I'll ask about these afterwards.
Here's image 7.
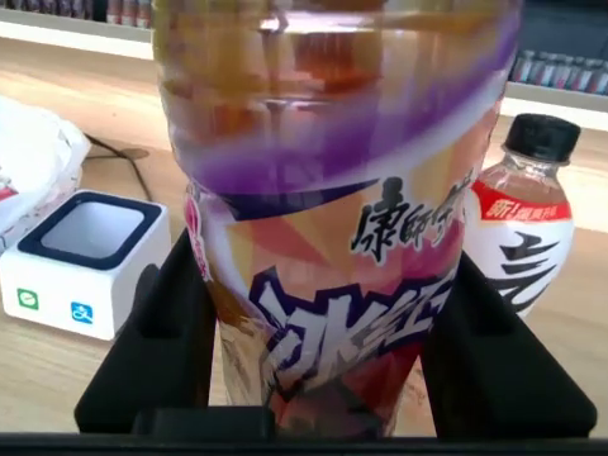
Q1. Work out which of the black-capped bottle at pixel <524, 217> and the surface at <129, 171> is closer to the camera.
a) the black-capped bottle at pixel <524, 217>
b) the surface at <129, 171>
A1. a)

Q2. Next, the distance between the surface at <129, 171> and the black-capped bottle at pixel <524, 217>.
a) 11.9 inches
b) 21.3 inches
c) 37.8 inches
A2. b)

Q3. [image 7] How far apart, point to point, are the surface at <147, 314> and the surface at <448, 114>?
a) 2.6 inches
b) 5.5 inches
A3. a)

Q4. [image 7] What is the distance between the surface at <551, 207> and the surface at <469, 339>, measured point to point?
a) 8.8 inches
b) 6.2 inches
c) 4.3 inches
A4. b)

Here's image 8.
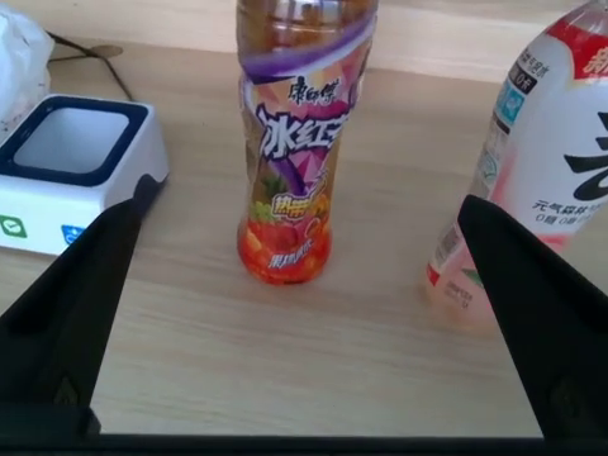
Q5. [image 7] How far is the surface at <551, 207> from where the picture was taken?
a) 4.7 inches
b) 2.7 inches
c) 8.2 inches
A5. c)

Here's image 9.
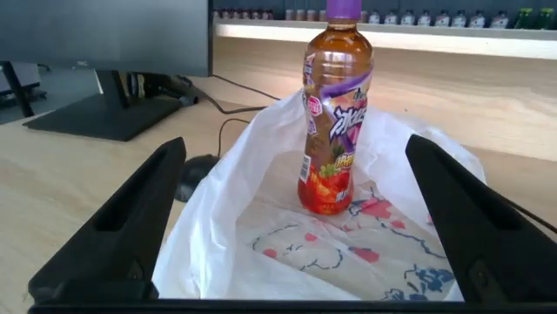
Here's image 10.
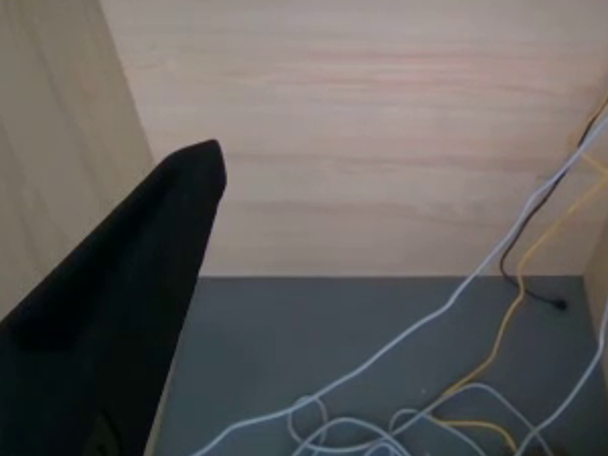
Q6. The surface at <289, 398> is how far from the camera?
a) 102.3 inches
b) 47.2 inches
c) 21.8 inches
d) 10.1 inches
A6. b)

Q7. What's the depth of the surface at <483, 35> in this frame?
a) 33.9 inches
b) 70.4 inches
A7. a)

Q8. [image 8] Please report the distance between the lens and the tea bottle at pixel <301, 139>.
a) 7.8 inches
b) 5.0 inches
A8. a)

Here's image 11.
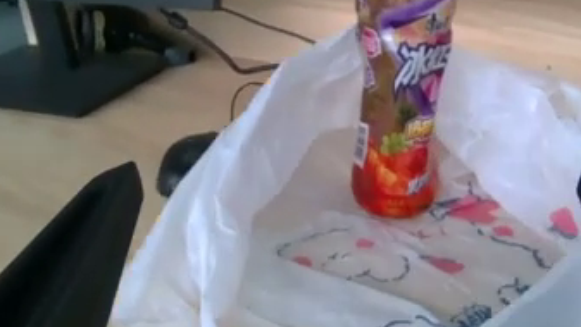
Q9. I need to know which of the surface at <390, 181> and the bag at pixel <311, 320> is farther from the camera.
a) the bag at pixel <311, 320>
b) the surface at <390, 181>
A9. b)

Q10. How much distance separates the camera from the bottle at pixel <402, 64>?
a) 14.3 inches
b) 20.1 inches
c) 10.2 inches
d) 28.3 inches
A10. a)

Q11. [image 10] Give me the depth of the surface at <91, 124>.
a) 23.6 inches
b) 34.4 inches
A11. b)

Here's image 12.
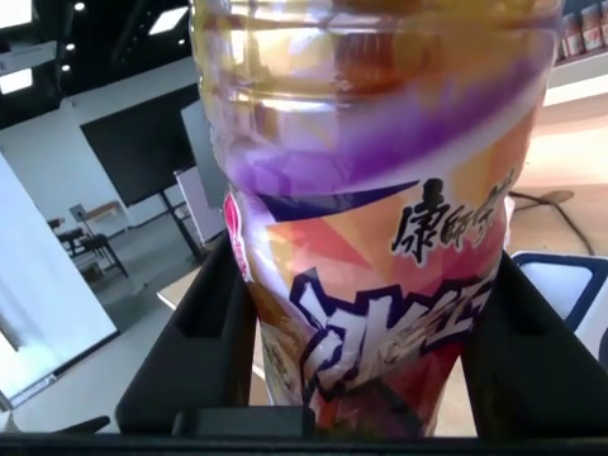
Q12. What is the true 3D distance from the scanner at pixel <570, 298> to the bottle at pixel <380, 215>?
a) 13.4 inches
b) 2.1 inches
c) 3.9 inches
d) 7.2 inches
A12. a)

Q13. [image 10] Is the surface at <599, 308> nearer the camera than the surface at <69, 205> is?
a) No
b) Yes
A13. a)

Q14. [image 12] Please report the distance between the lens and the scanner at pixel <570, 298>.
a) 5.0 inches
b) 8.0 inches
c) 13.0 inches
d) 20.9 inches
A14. c)

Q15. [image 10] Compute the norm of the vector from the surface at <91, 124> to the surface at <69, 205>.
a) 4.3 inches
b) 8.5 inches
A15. a)

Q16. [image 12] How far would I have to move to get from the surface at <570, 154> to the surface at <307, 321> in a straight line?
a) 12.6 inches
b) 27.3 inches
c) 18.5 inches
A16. b)

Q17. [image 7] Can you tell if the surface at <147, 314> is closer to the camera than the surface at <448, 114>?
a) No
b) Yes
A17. a)

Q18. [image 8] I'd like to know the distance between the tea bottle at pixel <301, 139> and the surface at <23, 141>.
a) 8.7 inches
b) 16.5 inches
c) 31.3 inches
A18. a)

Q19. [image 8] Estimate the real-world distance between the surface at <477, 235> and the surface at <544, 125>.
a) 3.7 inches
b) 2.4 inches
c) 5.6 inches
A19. a)

